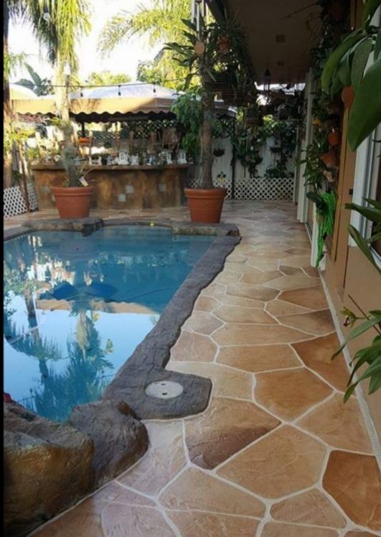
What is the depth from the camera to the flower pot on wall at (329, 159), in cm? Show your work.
Edge pixels: (329, 151), (329, 167)
Real size across the line of sight ≈ 14.0 cm
Apparent size = 167 − 151 = 16 px
Focal length ≈ 440 px
Distance from the camera = focal length × real size ÷ apparent size = 440 × 14.0 ÷ 16 = 385.0 cm
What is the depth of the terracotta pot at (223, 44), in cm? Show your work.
Edge pixels: (223, 35), (223, 54)
Real size across the line of sight ≈ 22.3 cm
Apparent size = 54 − 35 = 19 px
Distance from the camera = focal length × real size ÷ apparent size = 440 × 22.3 ÷ 19 = 516.4 cm
